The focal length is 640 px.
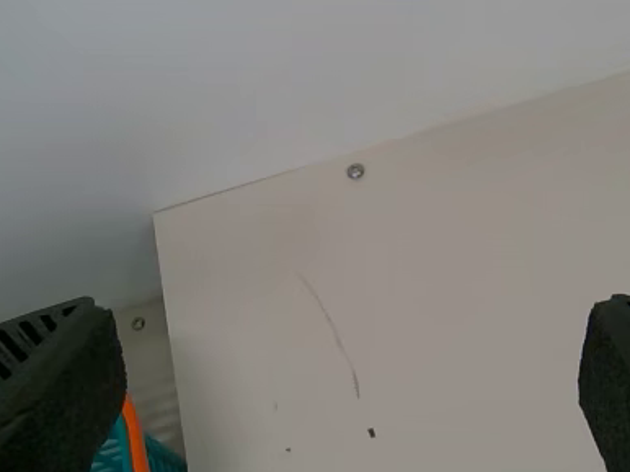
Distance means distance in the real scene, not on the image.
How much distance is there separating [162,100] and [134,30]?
6.1cm

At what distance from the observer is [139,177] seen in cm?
51.3

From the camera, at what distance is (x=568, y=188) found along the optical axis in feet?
1.58

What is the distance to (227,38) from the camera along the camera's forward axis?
0.41 meters

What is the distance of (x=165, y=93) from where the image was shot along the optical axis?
44.5 centimetres

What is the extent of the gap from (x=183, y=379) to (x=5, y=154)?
19.9cm

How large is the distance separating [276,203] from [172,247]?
3.63 inches

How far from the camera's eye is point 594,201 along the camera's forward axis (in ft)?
1.55

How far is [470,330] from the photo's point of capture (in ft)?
1.47

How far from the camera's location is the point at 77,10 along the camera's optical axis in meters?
0.38

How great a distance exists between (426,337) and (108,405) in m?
0.36

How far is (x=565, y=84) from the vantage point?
1.680ft

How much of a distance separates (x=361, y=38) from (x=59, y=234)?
0.30 meters

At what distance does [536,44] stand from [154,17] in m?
0.27

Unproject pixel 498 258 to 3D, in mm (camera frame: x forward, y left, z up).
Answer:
(469, -139, -17)

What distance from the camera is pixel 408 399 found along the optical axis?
437 mm

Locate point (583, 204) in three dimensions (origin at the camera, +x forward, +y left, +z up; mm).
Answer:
(473, -208, 24)

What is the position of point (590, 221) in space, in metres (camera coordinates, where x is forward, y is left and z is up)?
(0.466, -0.210, 0.012)
